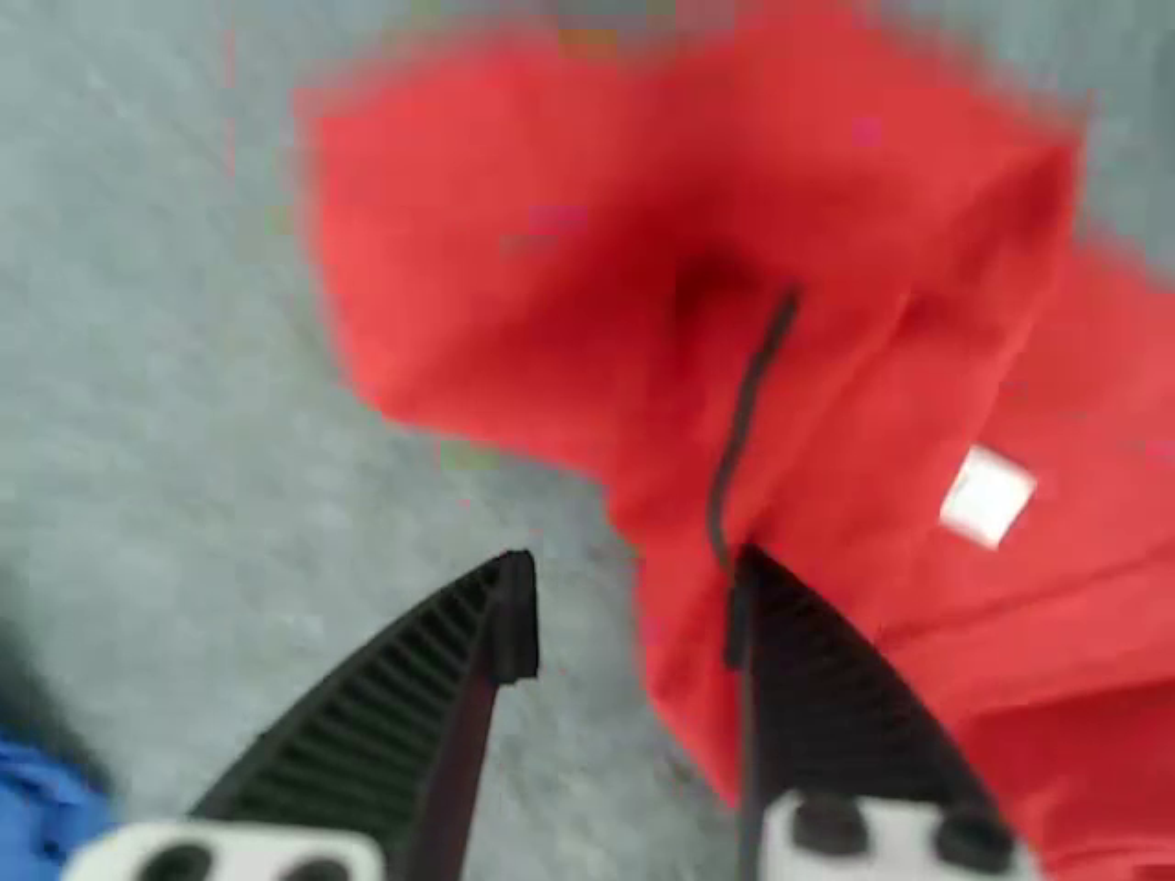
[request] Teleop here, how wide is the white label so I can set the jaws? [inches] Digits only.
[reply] 0.6
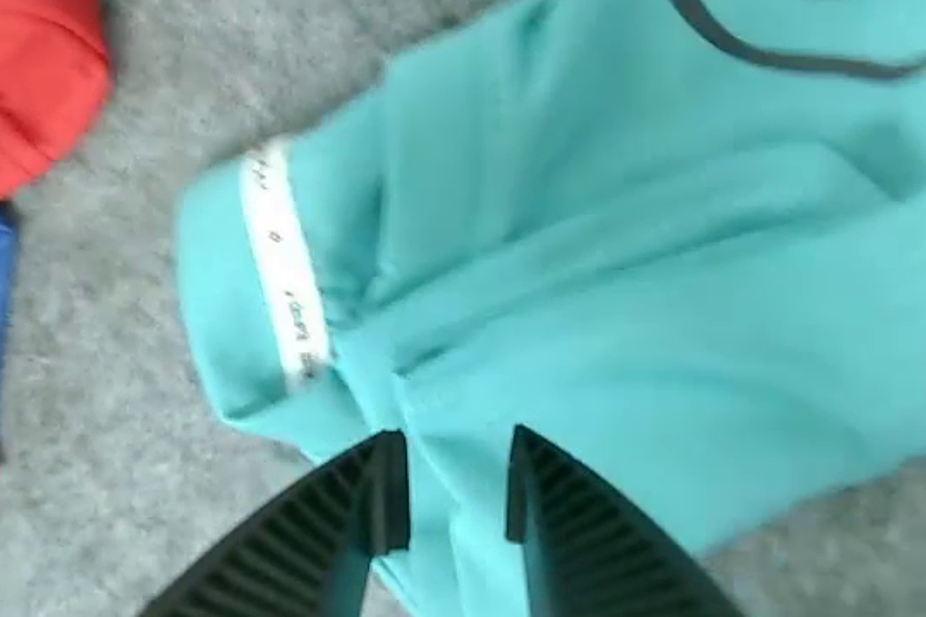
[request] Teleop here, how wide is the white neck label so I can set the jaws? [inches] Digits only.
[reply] 0.5
